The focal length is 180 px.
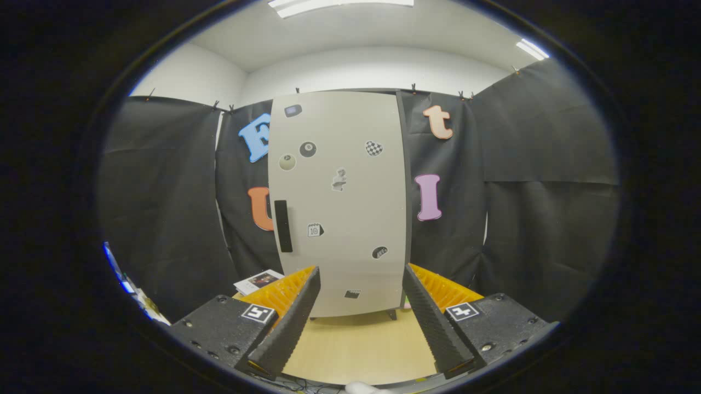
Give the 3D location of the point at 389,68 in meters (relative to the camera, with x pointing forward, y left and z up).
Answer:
(0.940, -0.251, 1.118)

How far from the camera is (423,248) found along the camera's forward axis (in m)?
1.009

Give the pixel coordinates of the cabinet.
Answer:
(340, 208)

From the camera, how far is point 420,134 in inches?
38.16

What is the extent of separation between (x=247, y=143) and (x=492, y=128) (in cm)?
156.0

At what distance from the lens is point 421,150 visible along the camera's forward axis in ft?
3.194

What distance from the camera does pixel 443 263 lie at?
0.992 metres

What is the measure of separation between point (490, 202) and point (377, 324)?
101.6cm

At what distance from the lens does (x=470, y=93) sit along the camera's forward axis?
87.0cm

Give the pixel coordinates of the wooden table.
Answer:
(356,345)

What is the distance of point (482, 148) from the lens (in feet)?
2.918

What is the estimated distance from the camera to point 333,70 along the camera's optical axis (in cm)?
98.3

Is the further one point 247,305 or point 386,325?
point 386,325

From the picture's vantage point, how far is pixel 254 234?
950mm

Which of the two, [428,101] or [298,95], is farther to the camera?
[428,101]

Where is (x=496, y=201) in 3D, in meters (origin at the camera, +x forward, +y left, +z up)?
(0.816, -0.862, -0.021)

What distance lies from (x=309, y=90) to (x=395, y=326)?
1637mm

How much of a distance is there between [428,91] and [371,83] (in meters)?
0.405

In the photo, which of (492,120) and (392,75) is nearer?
(492,120)
